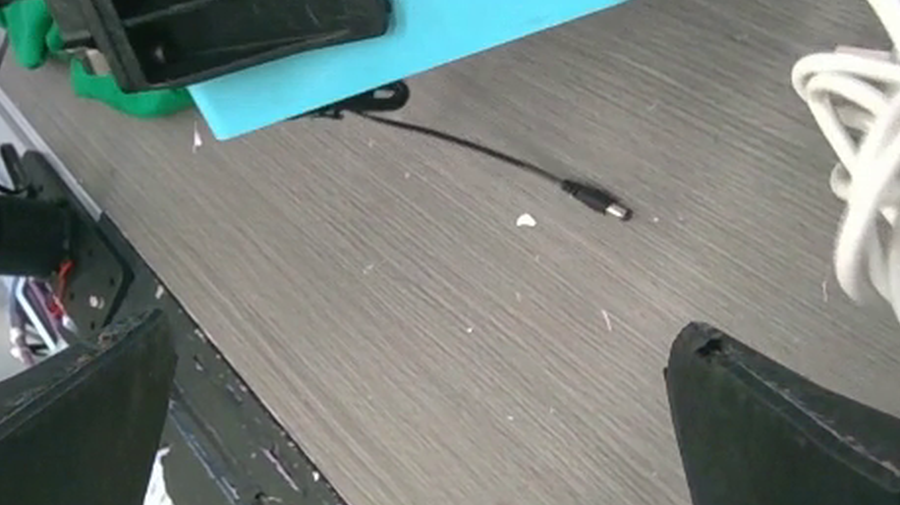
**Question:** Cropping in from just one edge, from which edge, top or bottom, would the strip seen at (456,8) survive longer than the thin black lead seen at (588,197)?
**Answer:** Bottom.

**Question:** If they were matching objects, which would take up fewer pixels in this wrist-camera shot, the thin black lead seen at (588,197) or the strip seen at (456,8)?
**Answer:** The thin black lead.

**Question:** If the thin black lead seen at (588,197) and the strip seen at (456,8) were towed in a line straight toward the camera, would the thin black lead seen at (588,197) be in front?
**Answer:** No.

